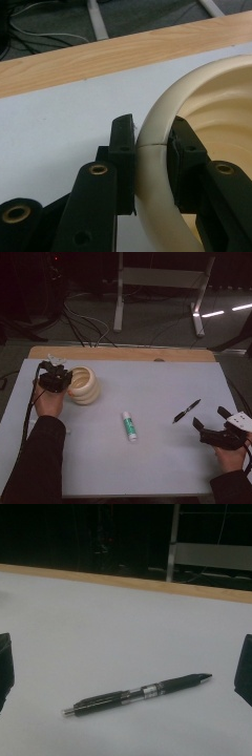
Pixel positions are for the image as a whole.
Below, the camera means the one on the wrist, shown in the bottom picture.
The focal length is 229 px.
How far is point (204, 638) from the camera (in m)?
0.28
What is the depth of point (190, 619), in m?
0.33
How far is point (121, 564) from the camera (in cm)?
202.1
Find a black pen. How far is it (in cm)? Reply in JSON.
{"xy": [136, 694], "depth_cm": 21.1}
